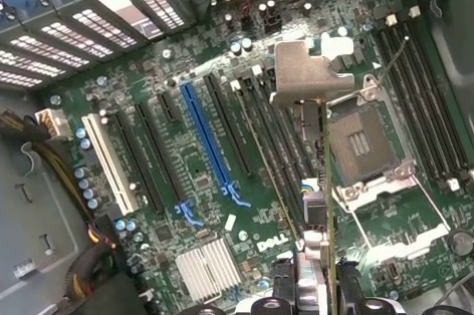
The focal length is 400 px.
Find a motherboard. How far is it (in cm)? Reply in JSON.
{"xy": [199, 168], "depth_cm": 33.2}
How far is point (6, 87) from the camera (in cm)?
29.3
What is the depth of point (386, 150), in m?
0.334
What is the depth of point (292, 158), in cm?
33.1
